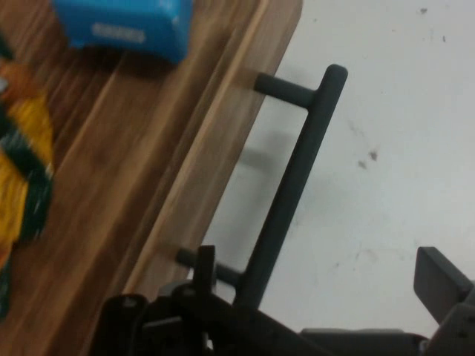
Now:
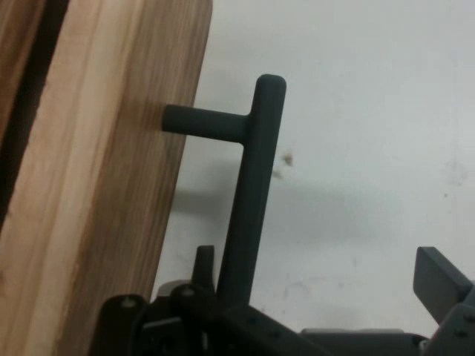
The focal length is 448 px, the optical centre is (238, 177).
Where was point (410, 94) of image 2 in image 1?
out of view
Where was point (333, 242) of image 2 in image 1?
[401, 224]
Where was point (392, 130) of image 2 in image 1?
[460, 149]
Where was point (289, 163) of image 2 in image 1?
[374, 158]
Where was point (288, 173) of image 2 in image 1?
[372, 165]
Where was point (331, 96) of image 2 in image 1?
[415, 114]
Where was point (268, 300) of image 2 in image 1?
[342, 258]
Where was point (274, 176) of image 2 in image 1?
[359, 166]
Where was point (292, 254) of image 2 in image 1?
[367, 227]
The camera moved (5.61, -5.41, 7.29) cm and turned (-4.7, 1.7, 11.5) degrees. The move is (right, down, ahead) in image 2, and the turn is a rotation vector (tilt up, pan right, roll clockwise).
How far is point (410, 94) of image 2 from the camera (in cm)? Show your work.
Match in image 1: out of view, so can't triangulate
Depth ≈ 28.2 cm
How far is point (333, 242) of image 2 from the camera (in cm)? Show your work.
Match in image 1: (401, 224)
Lens distortion: small
With the camera's turn undone = (401, 224) rotated by (4.7, -1.7, -11.5) degrees = (388, 155)
Disparity in y = 155 - 242 = -87 px
Pixels from centre = 155 - 177 = -22 px
Depth = (focal length × move down - pixels from centre × move ahead) / disparity = (448 × (-5.41) - (-22) × 7.29) / (-87) = (-2423.68 - (-160.38)) / (-87) = -2263.3 / (-87) = 26.0 cm
